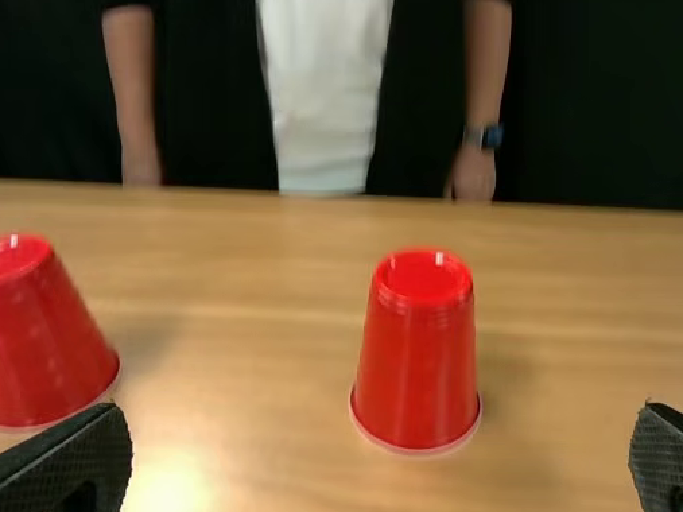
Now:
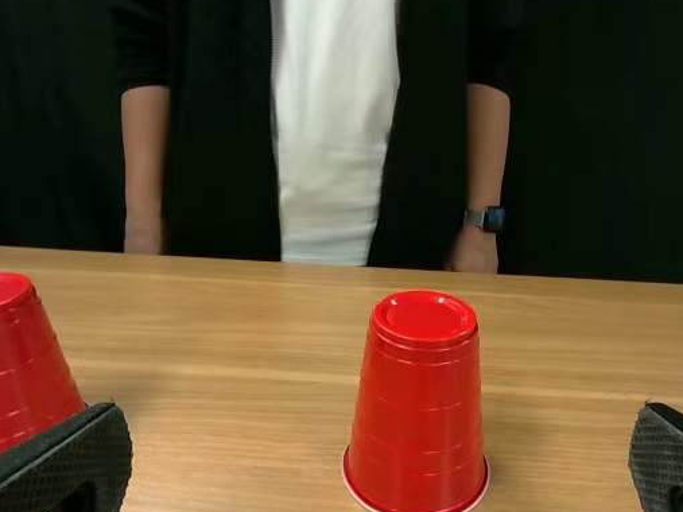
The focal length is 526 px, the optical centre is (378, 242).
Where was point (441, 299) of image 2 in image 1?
[438, 258]
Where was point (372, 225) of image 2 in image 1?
[369, 150]
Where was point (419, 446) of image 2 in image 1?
[418, 393]
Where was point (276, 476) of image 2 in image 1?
[289, 413]
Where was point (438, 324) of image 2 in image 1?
[435, 286]
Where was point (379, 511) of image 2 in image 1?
[382, 440]
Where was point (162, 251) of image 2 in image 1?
[161, 180]
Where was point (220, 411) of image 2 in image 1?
[233, 352]
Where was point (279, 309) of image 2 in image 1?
[282, 244]
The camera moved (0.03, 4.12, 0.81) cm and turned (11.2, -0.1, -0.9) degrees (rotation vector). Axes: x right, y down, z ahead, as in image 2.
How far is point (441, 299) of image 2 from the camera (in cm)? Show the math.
In image 1: (438, 258)
Lens distortion: small
Without the rotation = (438, 258) rotated by (-11.2, 0.1, 0.9) degrees = (439, 364)
Disparity in y = 364 − 299 = 65 px
Pixels from centre = 364 − 242 = 122 px
Depth = (focal length × move down − pixels from centre × move ahead) ÷ disparity = (526 × 4.12 − 122 × 0.81) ÷ 65 = (2167.12 − 98.82) ÷ 65 = 2068.3 ÷ 65 = 31.8 cm
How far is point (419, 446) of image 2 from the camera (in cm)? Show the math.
In image 1: (418, 393)
Lens distortion: small
Without the rotation = (418, 393) rotated by (-11.2, 0.1, 0.9) degrees = (419, 513)
Disparity in y = 513 − 446 = 67 px
Pixels from centre = 513 − 242 = 271 px
Depth = (focal length × move down − pixels from centre × move ahead) ÷ disparity = (526 × 4.12 − 271 × 0.81) ÷ 67 = (2167.12 − 219.51) ÷ 67 = 1947.61 ÷ 67 = 29.1 cm
